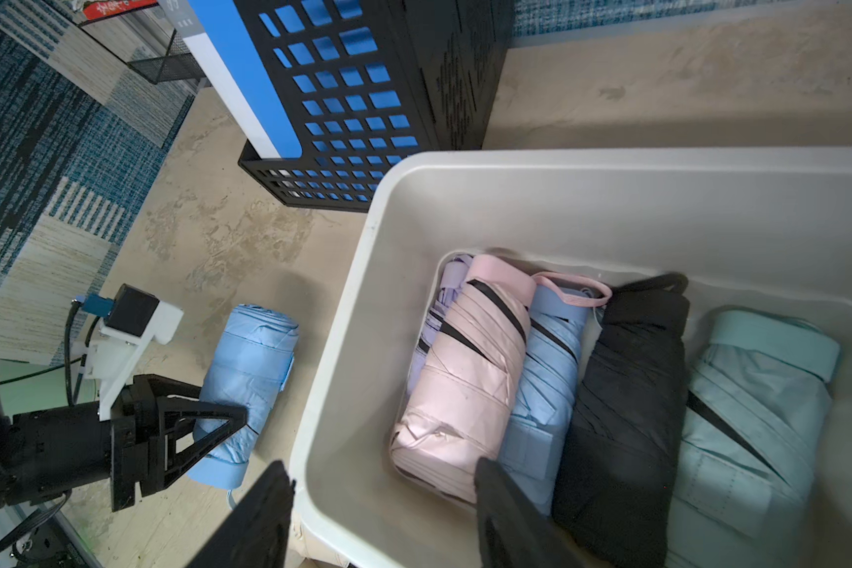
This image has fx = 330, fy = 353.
Query: Which half of the photo could you skip when looking for the part of the storage box at pixel (579, 169), left or right?
A: right B: left
Result: B
Query: Does the folded light blue umbrella at pixel (248, 369) fall inside the left half of the frame?
A: no B: yes
Result: B
Query: After mirroring the image top-to-bottom, is the storage box at pixel (579, 169) on the right or left side?
A: left B: right
Result: B
